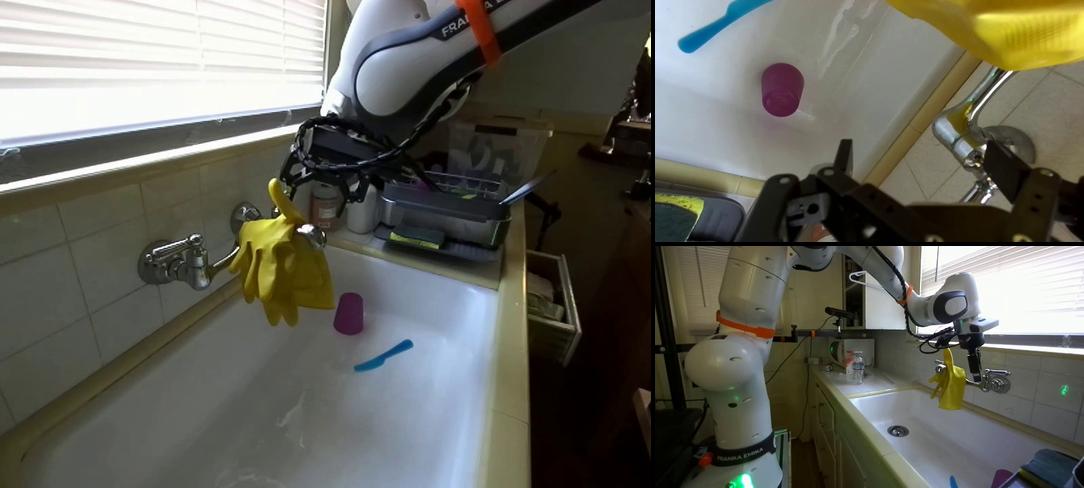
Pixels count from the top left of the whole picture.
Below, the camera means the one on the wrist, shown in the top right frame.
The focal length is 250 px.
1. Given 0.087 m, is the faucet near (957, 137) nearer the camera than that?
Nope
2. The faucet near (957, 137) and point (833, 137): distance in m? Leave out the unit.
0.325
3. What is the distance between the camera and point (979, 216) in m? Leave out the unit.
0.089
4. Pick the nearer of point (714, 224) and point (766, 77).
point (714, 224)
5. How far away from the viewer does point (833, 137) sit in m? Leave out the unit.
0.499
6. For the log: distance between point (805, 55) and point (834, 44) in m? Leave out the unit.
0.058
7. What's the range from the camera to point (662, 14) in m? Leave out the unit.
0.370
